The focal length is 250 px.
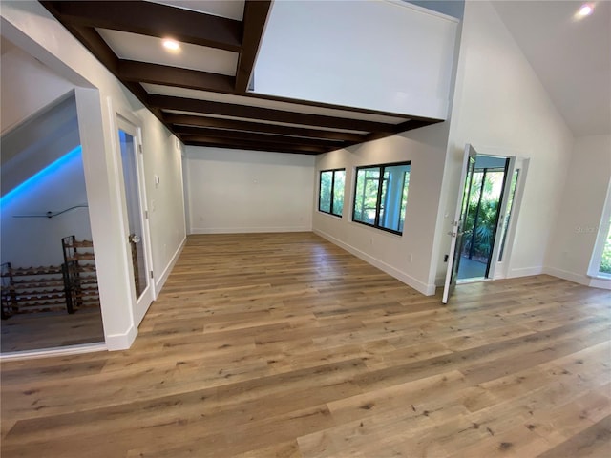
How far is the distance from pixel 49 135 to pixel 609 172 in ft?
24.2

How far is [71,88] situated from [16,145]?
4.17ft

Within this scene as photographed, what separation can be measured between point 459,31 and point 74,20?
3.68 m

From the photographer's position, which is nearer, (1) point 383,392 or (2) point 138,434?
(2) point 138,434

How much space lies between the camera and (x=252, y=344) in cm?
228

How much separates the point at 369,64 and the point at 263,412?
3.36 m

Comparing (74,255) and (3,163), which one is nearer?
(3,163)

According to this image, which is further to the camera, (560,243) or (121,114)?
(560,243)

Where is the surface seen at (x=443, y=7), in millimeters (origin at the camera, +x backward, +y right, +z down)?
(-3146, 1769, -2846)

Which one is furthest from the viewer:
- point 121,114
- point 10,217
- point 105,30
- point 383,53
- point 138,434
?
point 10,217

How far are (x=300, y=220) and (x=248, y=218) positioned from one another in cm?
157

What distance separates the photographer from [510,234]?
4.11 meters

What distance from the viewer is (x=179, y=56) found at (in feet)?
6.83

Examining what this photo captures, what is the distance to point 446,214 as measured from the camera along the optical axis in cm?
336

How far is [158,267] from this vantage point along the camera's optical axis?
10.8ft

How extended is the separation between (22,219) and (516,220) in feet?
24.0

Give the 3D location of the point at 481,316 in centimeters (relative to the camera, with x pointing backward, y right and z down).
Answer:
(-294, 211, 105)

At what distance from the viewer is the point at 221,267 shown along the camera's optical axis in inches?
169

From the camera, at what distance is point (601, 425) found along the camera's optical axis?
1614 mm

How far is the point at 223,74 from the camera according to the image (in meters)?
2.39

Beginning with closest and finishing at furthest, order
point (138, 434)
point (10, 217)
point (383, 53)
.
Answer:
point (138, 434), point (383, 53), point (10, 217)

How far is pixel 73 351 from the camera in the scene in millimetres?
2107

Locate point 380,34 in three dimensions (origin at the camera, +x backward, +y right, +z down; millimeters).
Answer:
(-2637, 805, -2087)
